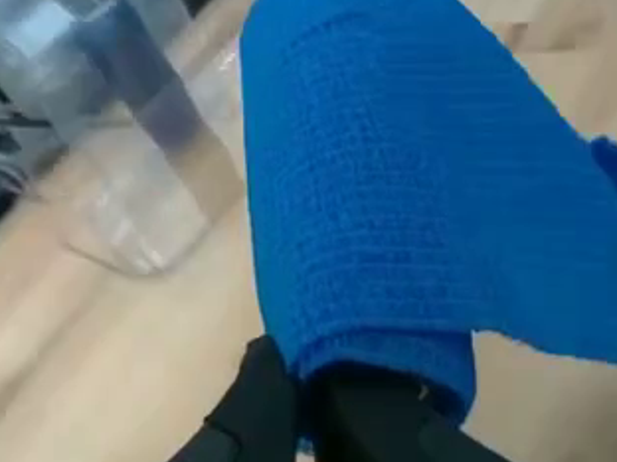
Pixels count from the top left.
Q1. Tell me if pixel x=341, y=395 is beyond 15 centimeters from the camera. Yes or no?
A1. No.

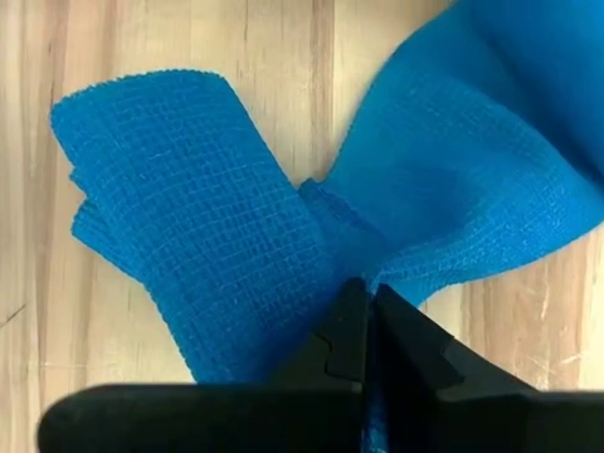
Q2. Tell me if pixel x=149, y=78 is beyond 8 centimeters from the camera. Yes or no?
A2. Yes.

